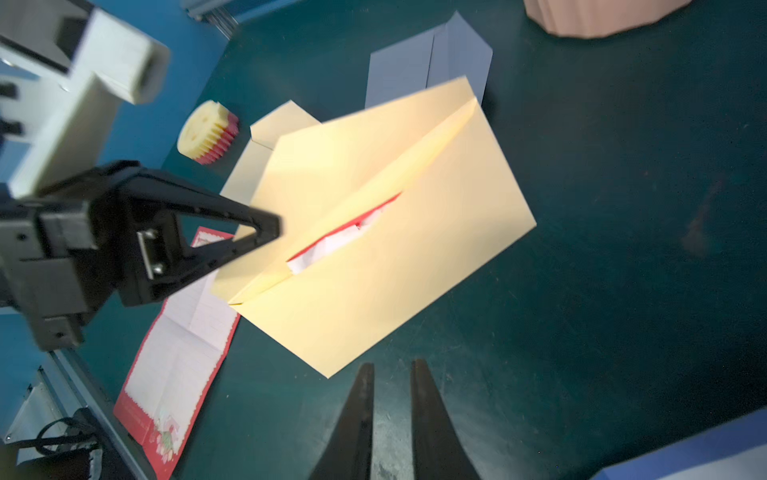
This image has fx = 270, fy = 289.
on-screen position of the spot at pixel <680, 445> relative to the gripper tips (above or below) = below
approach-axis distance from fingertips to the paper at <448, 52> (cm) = 29.9
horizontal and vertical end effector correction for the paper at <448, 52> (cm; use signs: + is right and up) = [7.2, 11.6]
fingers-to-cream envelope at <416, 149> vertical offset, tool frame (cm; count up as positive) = 5.1
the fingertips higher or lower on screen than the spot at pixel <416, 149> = lower
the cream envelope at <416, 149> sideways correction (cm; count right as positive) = 2.0
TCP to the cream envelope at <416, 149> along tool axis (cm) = 11.4
